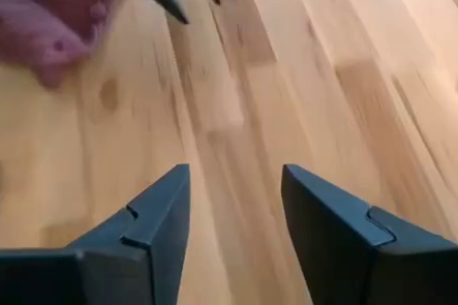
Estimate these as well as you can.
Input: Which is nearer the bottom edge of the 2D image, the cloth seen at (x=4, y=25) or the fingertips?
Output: the fingertips
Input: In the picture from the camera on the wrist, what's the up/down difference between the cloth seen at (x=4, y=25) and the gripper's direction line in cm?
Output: up by 3.3 centimeters
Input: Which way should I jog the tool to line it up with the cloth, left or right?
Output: left
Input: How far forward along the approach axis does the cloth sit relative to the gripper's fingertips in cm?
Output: roughly 19.1 centimeters
